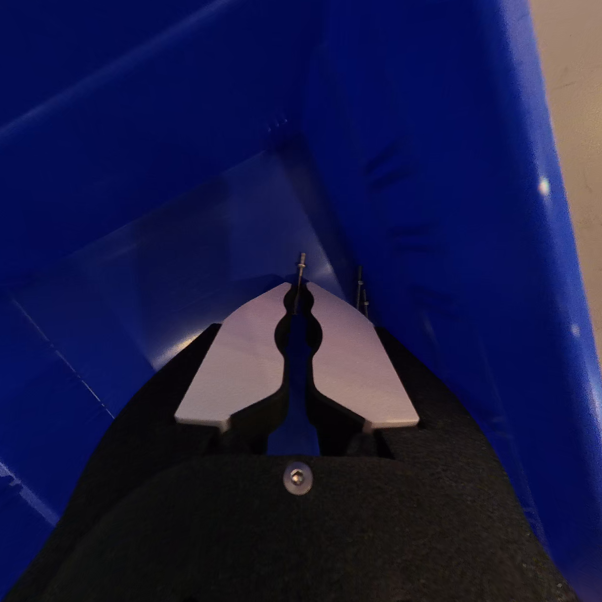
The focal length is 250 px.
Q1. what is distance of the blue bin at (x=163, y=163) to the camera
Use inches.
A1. The camera is 4 inches from the blue bin at (x=163, y=163).

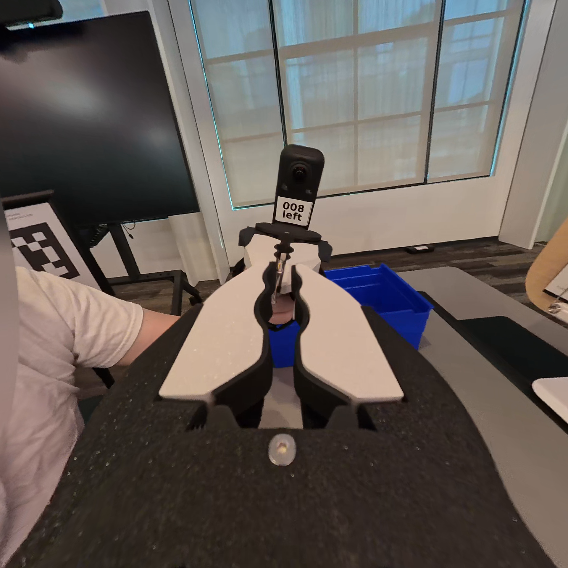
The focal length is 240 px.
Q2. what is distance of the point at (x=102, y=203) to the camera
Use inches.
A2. The camera is 59 inches from the point at (x=102, y=203).

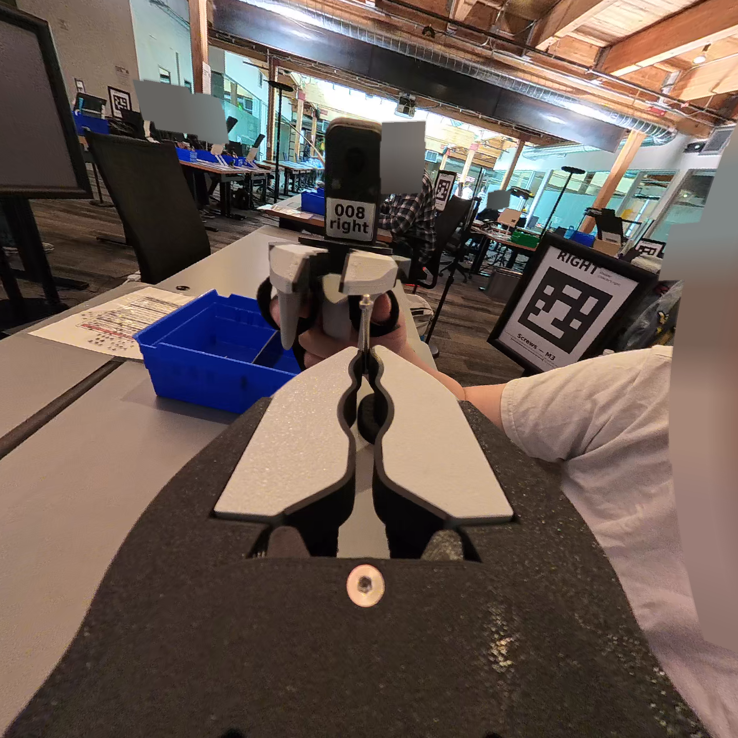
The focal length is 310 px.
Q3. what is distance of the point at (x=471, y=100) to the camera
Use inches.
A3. The camera is 194 inches from the point at (x=471, y=100).

